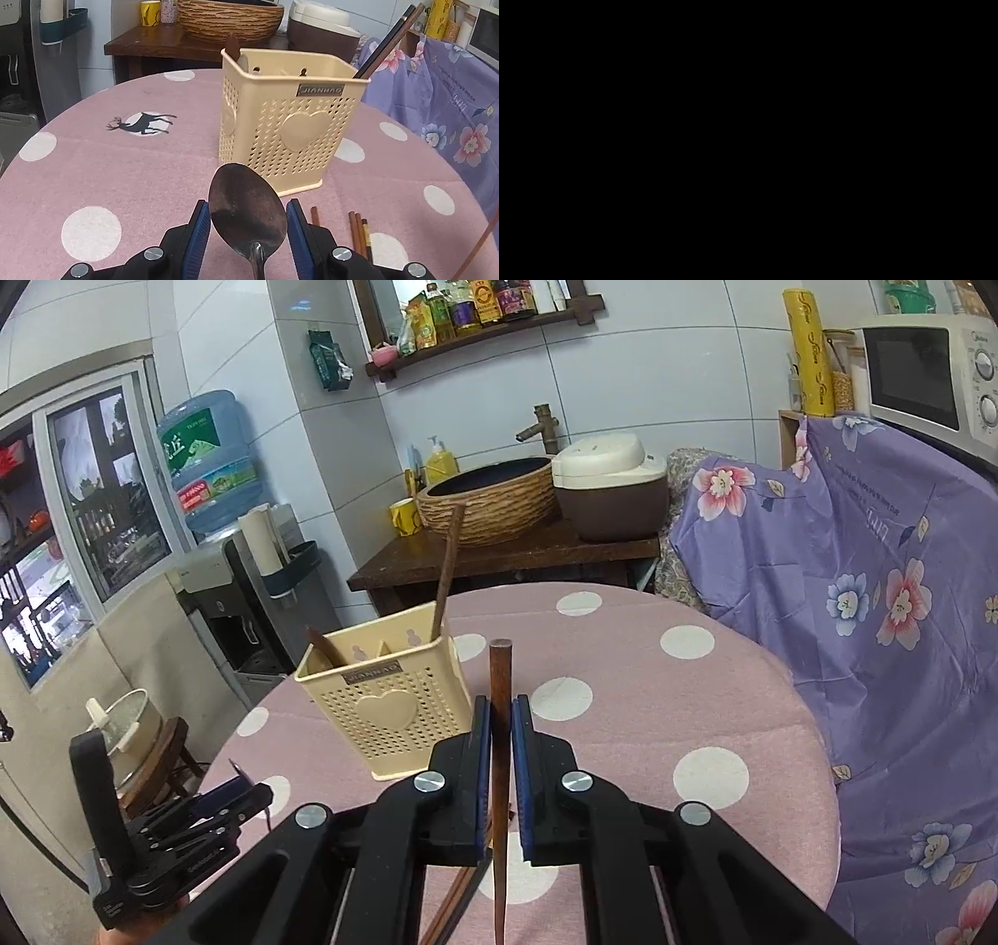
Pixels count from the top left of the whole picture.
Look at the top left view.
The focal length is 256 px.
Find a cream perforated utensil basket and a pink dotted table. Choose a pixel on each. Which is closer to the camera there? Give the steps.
Cream perforated utensil basket: pixel (289, 125), depth ≈ 22.6 cm
Pink dotted table: pixel (90, 178), depth ≈ 26.5 cm
Compare the depths: 22.6 < 26.5
Answer: cream perforated utensil basket
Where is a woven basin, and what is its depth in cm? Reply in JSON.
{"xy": [232, 17], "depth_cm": 68.7}
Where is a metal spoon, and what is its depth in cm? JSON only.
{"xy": [248, 216], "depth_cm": 11.6}
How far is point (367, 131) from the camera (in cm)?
46.1
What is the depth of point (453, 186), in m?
0.354
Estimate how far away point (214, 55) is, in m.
0.721
